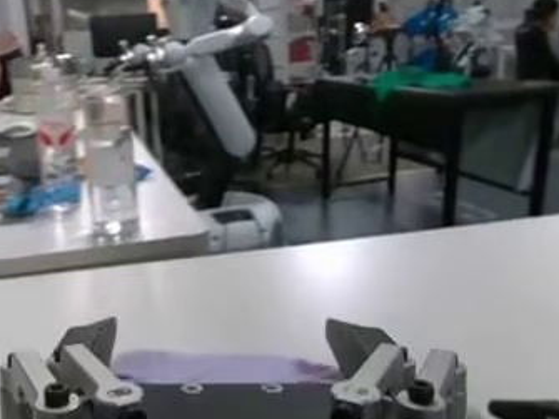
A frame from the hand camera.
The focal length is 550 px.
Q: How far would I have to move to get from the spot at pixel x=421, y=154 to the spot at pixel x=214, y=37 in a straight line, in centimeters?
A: 169 centimetres
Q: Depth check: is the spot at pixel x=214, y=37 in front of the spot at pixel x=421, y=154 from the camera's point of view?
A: Yes
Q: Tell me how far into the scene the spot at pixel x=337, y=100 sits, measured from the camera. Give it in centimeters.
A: 309 centimetres
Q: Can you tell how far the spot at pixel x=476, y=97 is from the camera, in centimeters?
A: 237 centimetres
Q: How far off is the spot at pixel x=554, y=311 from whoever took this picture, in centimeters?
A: 57 centimetres
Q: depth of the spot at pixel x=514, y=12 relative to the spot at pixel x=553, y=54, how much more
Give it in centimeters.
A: 240 centimetres
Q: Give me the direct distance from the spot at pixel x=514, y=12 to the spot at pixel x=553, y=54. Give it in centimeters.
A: 274 centimetres
